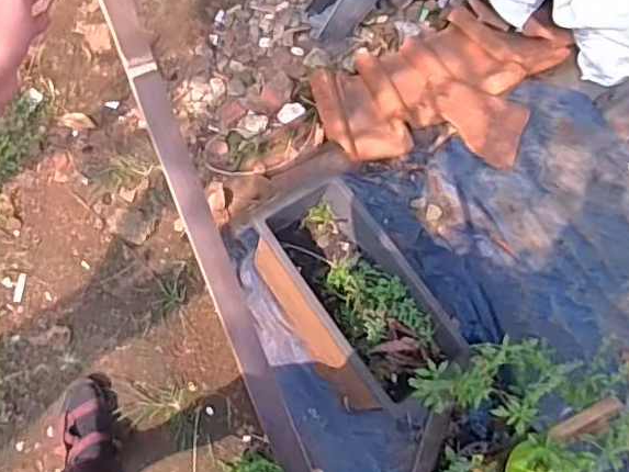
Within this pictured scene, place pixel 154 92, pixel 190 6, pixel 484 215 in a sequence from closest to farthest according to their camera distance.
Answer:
pixel 154 92 → pixel 484 215 → pixel 190 6

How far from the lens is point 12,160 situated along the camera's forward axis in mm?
1591

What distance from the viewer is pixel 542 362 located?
1.19m

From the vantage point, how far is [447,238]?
165.4 centimetres

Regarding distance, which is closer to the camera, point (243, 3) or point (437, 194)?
point (437, 194)

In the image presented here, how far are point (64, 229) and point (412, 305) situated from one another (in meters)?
0.91

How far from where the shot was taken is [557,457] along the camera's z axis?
3.501 ft

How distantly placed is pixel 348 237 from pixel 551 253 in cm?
58.6

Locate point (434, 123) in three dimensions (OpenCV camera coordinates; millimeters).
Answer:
(326, -309, 1750)

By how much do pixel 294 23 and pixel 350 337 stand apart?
1046 millimetres

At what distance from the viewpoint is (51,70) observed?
169.8 centimetres

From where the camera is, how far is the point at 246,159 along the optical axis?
1701mm

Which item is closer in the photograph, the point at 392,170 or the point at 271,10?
the point at 392,170

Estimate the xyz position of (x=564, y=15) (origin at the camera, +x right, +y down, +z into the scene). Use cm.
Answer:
(69.1, -61.2, 180.7)

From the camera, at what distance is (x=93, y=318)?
1.50 meters

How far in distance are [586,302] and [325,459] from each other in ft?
2.54

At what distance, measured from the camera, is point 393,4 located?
1.95 meters

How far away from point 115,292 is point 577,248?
1200 millimetres

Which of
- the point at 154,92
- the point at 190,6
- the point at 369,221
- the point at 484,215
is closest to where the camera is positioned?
the point at 154,92

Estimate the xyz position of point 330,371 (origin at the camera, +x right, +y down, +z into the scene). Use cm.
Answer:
(3.6, 30.9, 141.6)

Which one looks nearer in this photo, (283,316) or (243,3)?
(283,316)

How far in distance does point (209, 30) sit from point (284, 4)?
25.0 centimetres

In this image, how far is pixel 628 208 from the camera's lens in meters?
1.71
